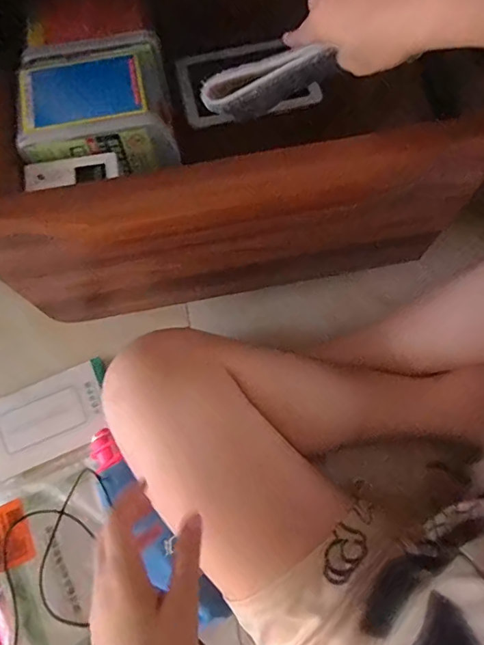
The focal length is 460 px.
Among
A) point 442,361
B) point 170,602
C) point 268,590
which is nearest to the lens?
point 170,602

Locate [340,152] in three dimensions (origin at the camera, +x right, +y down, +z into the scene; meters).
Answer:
(0.078, -0.135, 0.362)

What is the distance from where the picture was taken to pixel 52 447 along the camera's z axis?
57.7 cm

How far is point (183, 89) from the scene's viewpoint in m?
0.611

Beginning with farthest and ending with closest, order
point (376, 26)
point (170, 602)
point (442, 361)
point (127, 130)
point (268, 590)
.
point (442, 361) > point (127, 130) > point (268, 590) > point (376, 26) > point (170, 602)

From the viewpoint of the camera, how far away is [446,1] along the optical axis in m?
0.292

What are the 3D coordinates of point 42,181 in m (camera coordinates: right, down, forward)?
(-0.203, -0.144, 0.465)

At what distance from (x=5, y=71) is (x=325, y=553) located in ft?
1.959

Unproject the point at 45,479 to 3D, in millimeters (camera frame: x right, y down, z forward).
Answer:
(-244, 195, 567)

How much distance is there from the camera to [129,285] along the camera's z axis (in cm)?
49.7

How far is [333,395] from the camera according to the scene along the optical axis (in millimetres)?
502

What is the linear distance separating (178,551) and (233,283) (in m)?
0.335

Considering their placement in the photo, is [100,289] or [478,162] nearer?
[478,162]

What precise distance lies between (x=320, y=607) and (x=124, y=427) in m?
0.235

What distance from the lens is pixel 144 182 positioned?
0.346 m

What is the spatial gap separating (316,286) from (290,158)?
0.928ft

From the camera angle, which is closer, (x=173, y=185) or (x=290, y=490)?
(x=173, y=185)

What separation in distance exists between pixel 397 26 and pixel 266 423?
13.09 inches

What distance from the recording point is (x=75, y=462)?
57.9cm

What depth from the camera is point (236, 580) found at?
16.38 inches

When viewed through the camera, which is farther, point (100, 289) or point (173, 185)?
point (100, 289)

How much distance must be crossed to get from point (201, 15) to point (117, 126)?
22.6 cm

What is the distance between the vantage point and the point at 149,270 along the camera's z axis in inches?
18.81
